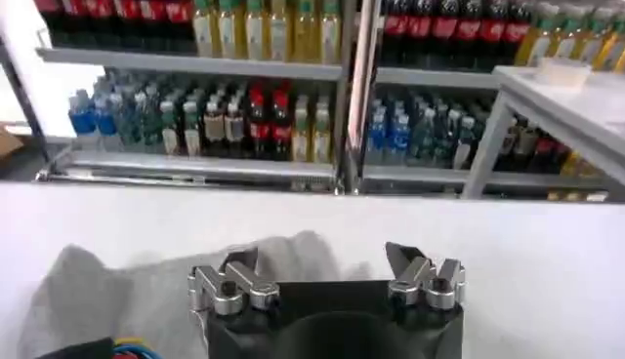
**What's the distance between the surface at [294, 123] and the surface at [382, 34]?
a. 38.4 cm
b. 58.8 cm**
a

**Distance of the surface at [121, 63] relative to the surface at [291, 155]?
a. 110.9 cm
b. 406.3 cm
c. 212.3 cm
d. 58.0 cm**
d

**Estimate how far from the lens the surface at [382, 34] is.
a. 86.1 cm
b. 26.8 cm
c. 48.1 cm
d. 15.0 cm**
a

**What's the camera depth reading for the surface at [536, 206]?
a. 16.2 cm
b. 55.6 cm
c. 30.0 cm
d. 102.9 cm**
c

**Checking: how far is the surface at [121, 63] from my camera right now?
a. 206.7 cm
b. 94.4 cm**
b

